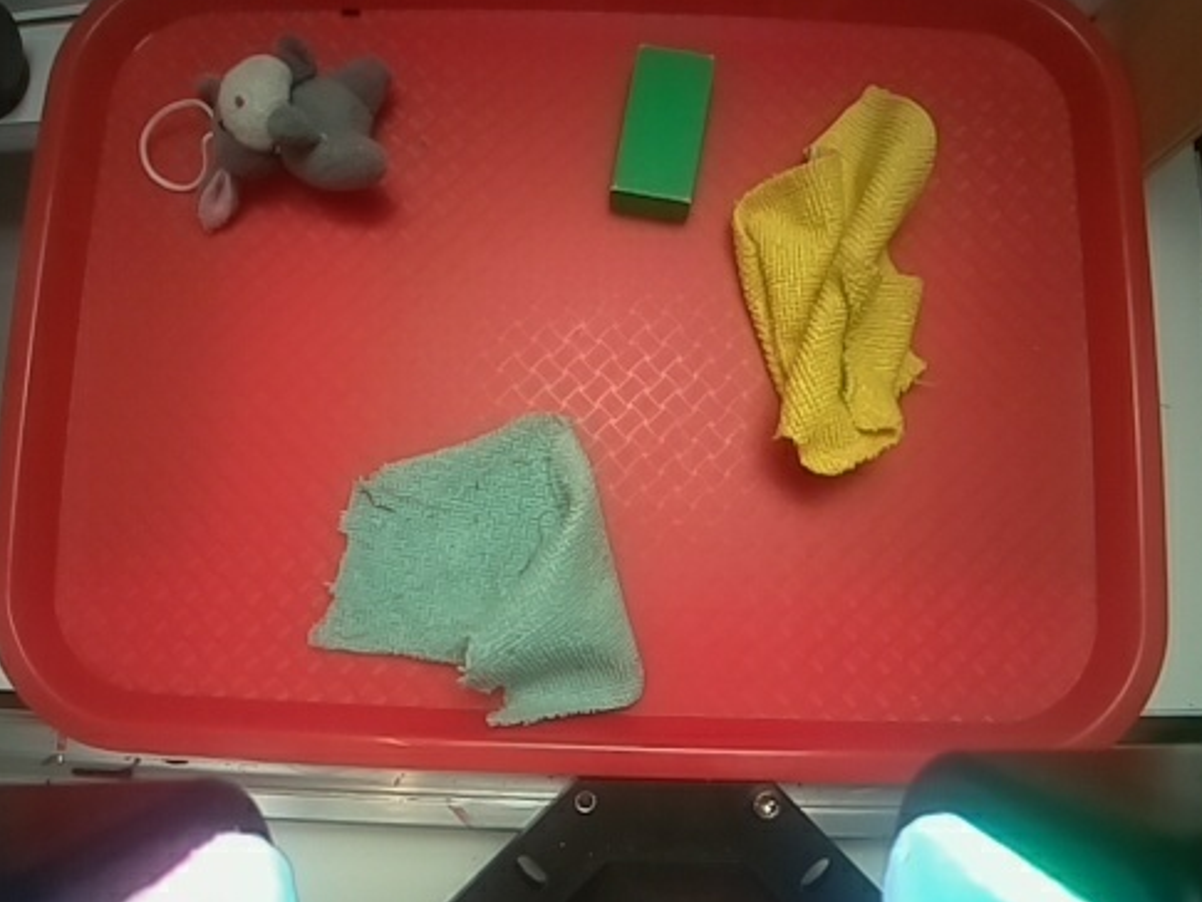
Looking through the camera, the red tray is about two hundred ninety-four millimetres away.
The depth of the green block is two hundred ninety-six millimetres.
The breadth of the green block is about thirty-one millimetres.
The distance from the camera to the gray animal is two hundred sixty-three millimetres.
